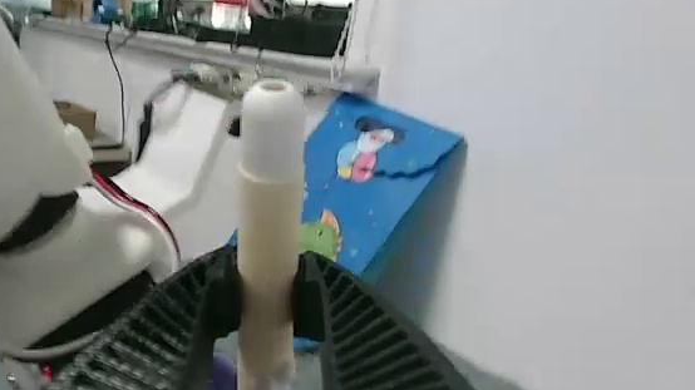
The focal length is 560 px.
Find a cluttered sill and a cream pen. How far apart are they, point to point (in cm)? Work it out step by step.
Cluttered sill: pixel (162, 52), depth ≈ 109.8 cm
Cream pen: pixel (270, 189), depth ≈ 11.1 cm
Offset in the image plane ≈ 33.9 cm
Depth offset = 109.8 − 11.1 = 98.7 cm
Total distance = √(offset in the image plane² + depth offset²) = √(33.9² + 98.7²) = 104.4 cm
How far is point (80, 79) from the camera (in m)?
1.501
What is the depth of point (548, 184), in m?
0.493
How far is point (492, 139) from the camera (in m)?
0.535
